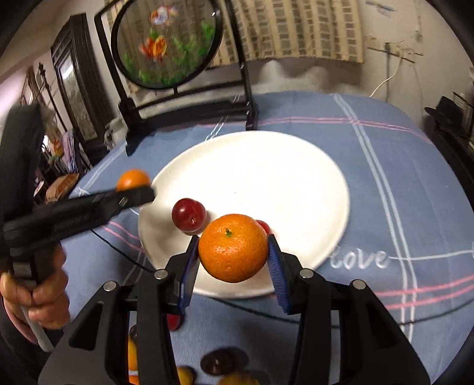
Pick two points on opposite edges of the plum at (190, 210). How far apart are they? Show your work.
Actual size ≈ 3.7 cm
Endpoints: (181, 230), (196, 200)
Apparent size = √((196 − 181)² + (230 − 200)²) = 34 px
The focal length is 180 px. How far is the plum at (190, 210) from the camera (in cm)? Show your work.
Distance from the camera = focal length × actual size ÷ apparent size = 180 × 3.7 ÷ 34 = 19.6 cm
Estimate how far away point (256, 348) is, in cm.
11.2
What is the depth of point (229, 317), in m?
0.14
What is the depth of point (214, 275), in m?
0.10
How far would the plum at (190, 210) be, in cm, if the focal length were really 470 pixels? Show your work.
Distance from the camera = focal length × actual size ÷ apparent size = 470 × 3.7 ÷ 34 = 51.1 cm
